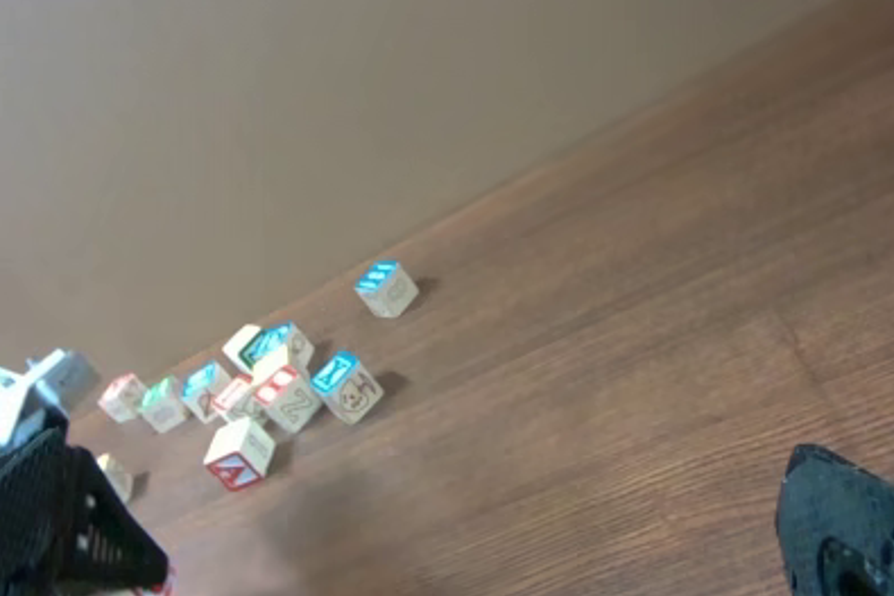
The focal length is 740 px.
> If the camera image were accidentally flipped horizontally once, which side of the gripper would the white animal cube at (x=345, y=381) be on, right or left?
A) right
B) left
A) right
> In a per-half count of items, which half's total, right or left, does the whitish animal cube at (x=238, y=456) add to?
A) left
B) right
A) left
